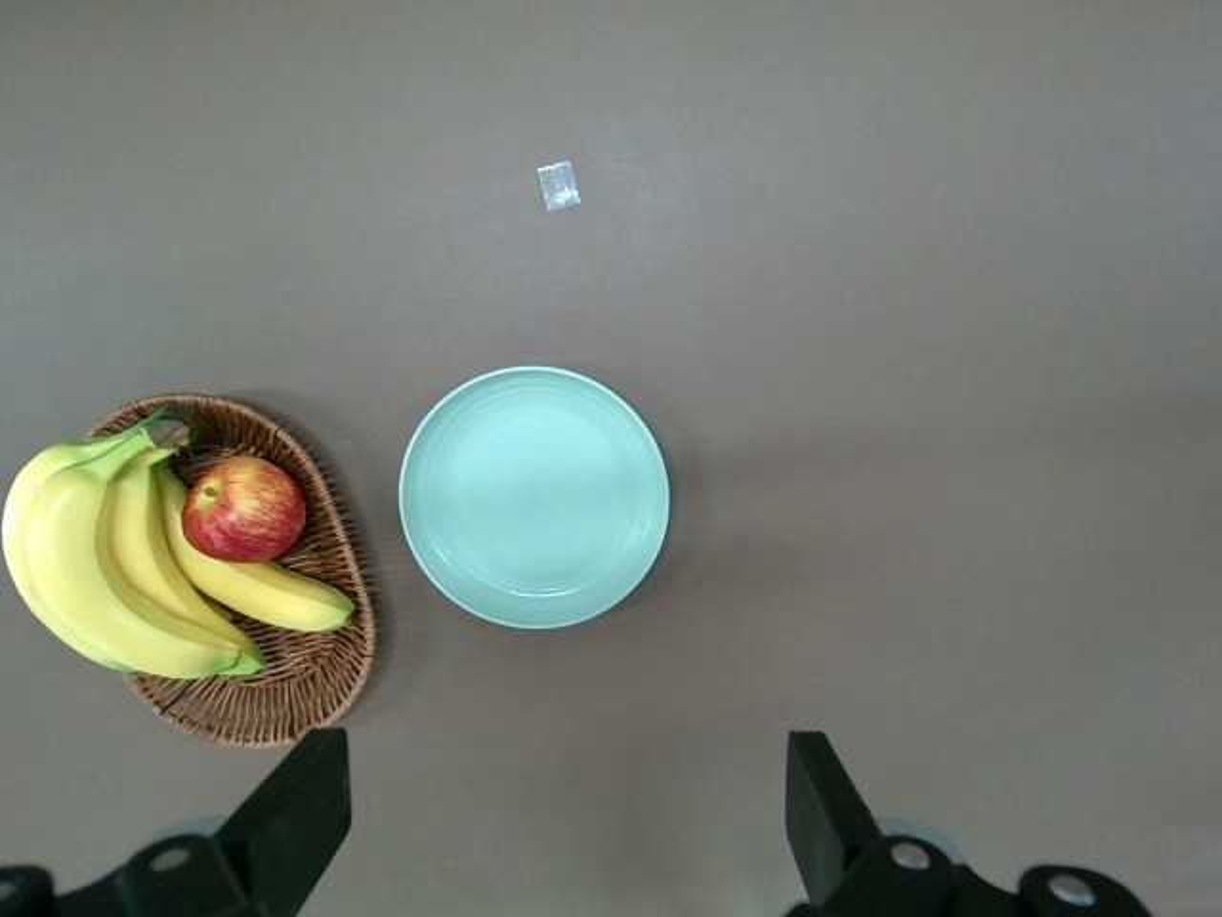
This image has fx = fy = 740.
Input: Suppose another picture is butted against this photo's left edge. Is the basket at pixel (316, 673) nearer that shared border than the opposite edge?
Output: Yes
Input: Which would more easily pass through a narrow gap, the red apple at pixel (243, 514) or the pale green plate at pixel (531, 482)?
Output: The red apple
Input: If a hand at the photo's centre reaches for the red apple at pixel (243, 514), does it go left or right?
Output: Left
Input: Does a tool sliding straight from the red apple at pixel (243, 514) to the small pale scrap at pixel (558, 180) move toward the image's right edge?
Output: Yes
